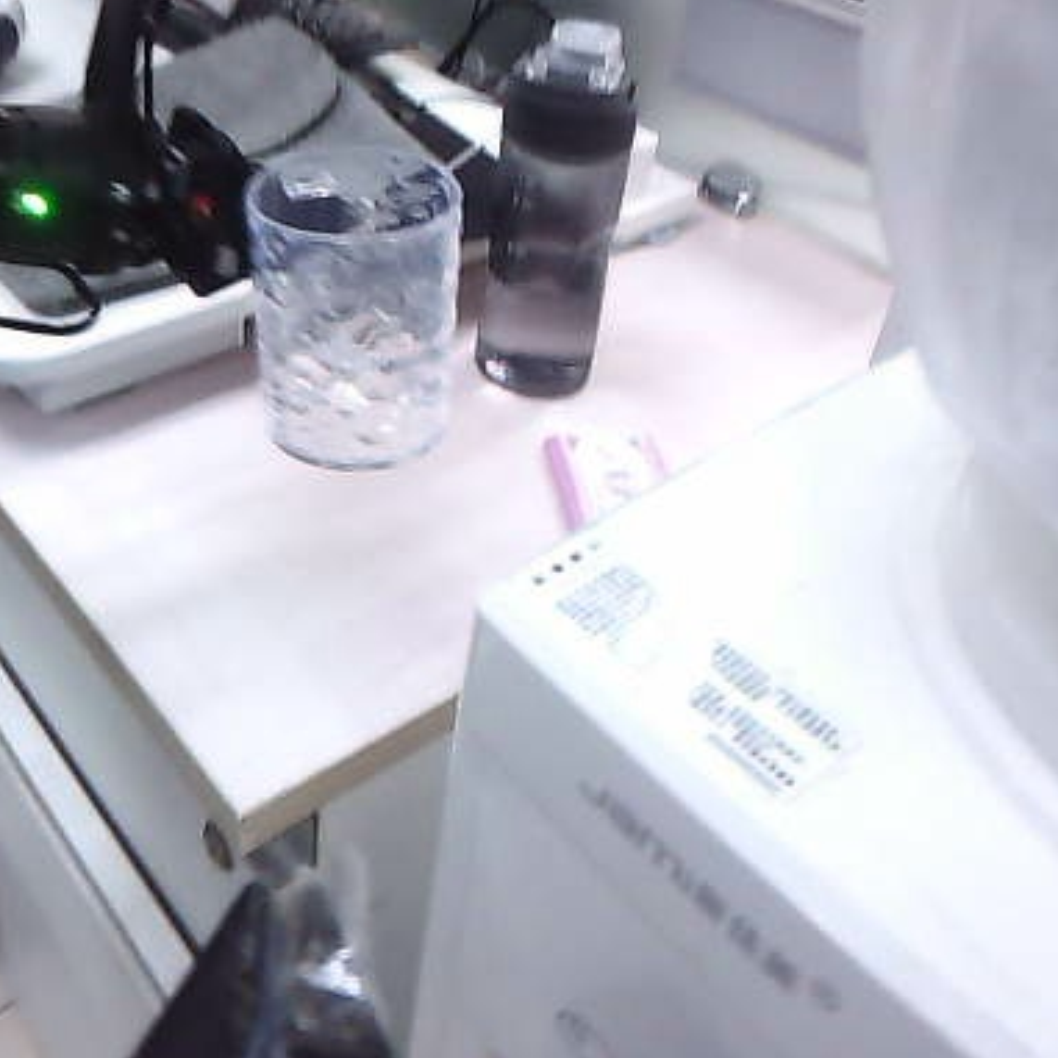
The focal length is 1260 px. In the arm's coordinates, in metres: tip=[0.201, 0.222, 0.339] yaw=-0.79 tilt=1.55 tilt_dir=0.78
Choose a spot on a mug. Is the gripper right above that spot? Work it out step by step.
Mug: pixel (351, 304)
Where the gripper would land: below the image
Error right in the image ≈ -0.008 m
Error up in the image ≈ 0.356 m
Image right, in the arm's axes = (cos(yaw), sin(yaw)) = (cos(-0.79), sin(-0.79)) = (0.704, -0.710)
Image up, in the arm's axes = (-sin(yaw), cos(yaw)) = (0.710, 0.704)
Move = error right × image right + error up × image up = -0.008 × (0.704, -0.710) + 0.356 × (0.710, 0.704) = (0.247, 0.256) m
Goal = tip + move = (0.201, 0.222) + (0.247, 0.256) = (0.448, 0.478) m
Distance to move = √(0.247² + 0.256²) = 0.356 m
Lined up (within 0.02 m)? 0.356 ≥ 0.02, so no
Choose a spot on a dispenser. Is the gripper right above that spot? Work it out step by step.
Dispenser: pixel (790, 731)
Where the gripper would land: below the image
Error right in the image ≈ 0.097 m
Error up in the image ≈ 0.133 m
Image right, in the arm's axes = (cos(yaw), sin(yaw)) = (cos(-0.79), sin(-0.79)) = (0.704, -0.710)
Image up, in the arm's axes = (-sin(yaw), cos(yaw)) = (0.710, 0.704)
Move = error right × image right + error up × image up = 0.097 × (0.704, -0.710) + 0.133 × (0.710, 0.704) = (0.163, 0.025) m
Goal = tip + move = (0.201, 0.222) + (0.163, 0.025) = (0.364, 0.247) m
Distance to move = √(0.163² + 0.025²) = 0.165 m
Lined up (within 0.02 m)? 0.165 ≥ 0.02, so no
